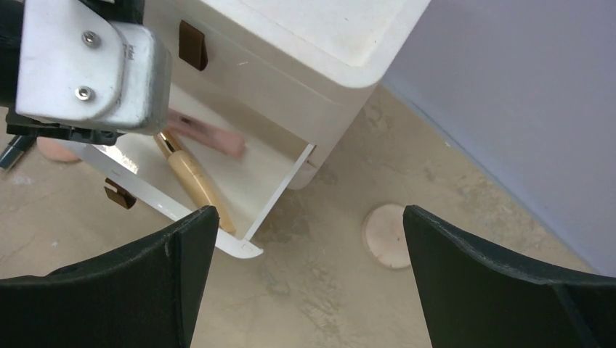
### After going 20cm forward, am I still short of the pink SVMY tube? Reply YES or NO.
NO

### Where's the pink SVMY tube relative to the claw, left or right?
left

### Tell me whether the drawer at 250,179 sits left of the fingers. Reply YES or NO.
YES

### Along the gripper's pointing direction, would the drawer at 250,179 lie beyond a 7cm advance? Reply YES or NO.
YES

